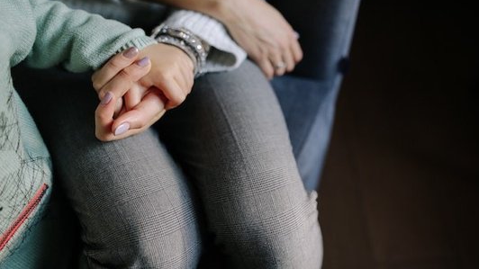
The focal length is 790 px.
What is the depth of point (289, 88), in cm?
104.9
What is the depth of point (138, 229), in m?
0.802
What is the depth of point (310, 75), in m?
1.063
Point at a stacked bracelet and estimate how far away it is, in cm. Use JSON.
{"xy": [184, 44], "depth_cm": 87.4}
